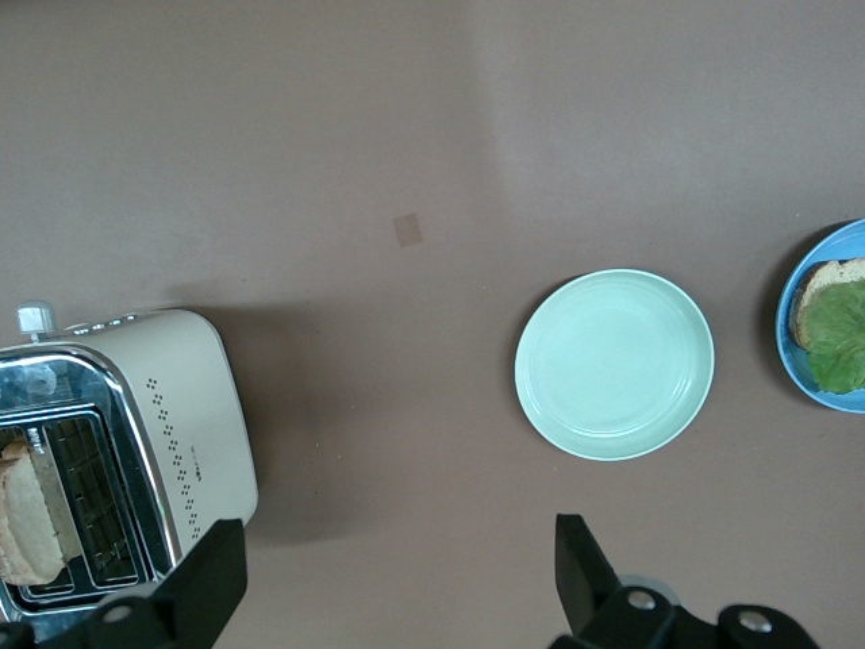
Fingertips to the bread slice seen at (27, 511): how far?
Close to 356 mm.
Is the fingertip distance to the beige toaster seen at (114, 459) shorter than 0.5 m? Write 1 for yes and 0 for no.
1
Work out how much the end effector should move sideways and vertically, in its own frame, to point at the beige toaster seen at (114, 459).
It's 229 mm to the left and 52 mm down.
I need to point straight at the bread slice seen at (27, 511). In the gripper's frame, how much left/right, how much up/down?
Aligning the claw with the bread slice seen at (27, 511) in the end effector's frame takes 283 mm to the left and 85 mm down.
